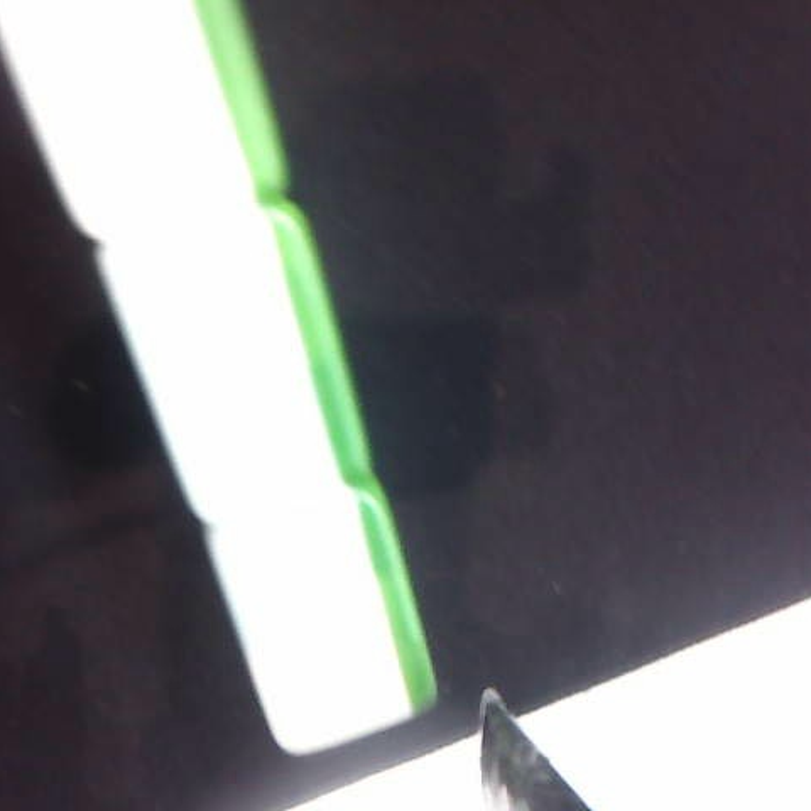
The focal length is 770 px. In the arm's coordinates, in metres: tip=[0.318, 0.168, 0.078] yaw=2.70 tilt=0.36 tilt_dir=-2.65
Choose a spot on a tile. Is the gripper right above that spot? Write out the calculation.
Tile: at (333, 678)
Going straight down, the gripper lands at: (202, 559)
Gap right in the picture ~ 0.012 m
Gap up in the picture ~ 0.005 m (measured parallel to the ground, though from here the point appears below the landing spot)
Picture right, in the arm's axes = (cos(yaw), sin(yaw)) = (cos(2.70), sin(2.70)) = (-0.904, 0.427)
Picture up, in the arm's axes = (-sin(yaw), cos(yaw)) = (-0.427, -0.904)
Move = gap right * picture right + gap up * picture up = 0.012 * (-0.904, 0.427) + 0.005 * (-0.427, -0.904) = (-0.013, 0.001) m
Goal = tip + move = (0.318, 0.168) + (-0.013, 0.001) = (0.305, 0.169) m
Distance to move = sqrt((-0.013)**2 + 0.001**2) = 0.013 m
Lined up (within 0.02 m)? 0.013 < 0.02, so yes
